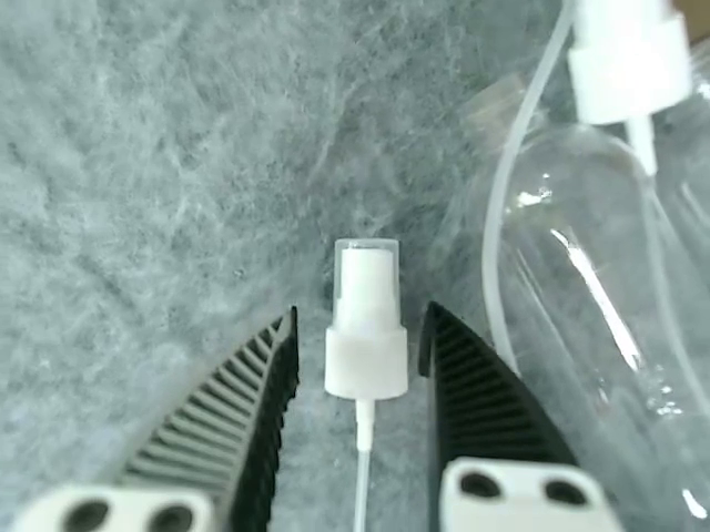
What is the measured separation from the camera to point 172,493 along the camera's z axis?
7.5 centimetres

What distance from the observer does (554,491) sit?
75mm

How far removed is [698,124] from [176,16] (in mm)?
137

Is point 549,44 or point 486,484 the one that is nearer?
point 486,484

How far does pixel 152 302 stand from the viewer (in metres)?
0.138

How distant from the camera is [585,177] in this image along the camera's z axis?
0.132 m

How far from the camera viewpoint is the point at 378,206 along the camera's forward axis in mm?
134

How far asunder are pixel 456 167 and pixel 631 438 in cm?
9.1

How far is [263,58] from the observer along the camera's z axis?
129mm

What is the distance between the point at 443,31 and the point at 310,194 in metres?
0.053

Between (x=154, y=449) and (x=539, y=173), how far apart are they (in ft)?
0.361

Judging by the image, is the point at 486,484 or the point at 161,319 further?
the point at 161,319

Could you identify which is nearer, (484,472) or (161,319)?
(484,472)

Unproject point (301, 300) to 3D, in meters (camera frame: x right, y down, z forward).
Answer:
(-0.014, 0.008, 0.137)

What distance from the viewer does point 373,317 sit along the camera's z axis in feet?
0.387

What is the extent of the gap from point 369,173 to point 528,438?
76mm

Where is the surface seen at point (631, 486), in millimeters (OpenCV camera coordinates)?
(79, 62, 143)

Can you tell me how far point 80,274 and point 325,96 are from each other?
0.082m

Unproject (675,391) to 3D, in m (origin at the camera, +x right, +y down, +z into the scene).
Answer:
(0.089, 0.034, 0.139)

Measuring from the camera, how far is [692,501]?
144 mm

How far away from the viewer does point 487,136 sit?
0.131m
